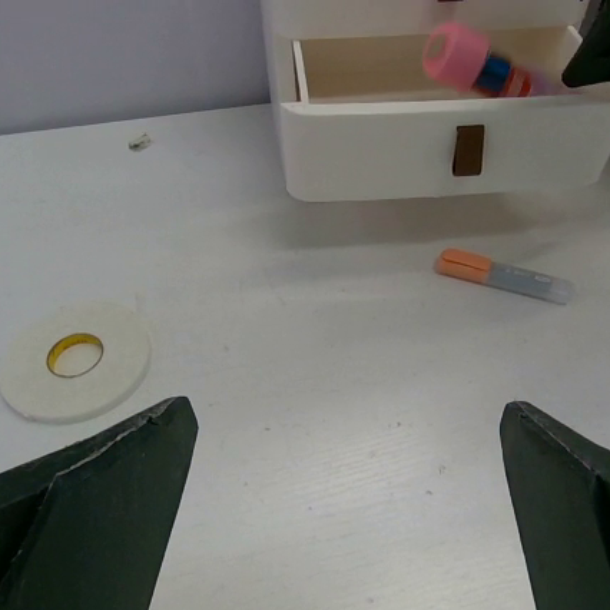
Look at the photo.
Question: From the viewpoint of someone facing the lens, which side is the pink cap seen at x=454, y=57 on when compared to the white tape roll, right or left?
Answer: left

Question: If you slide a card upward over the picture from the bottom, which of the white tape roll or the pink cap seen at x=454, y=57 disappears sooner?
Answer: the white tape roll

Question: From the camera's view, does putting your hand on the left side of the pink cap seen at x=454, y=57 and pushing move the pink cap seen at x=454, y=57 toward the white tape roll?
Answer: no

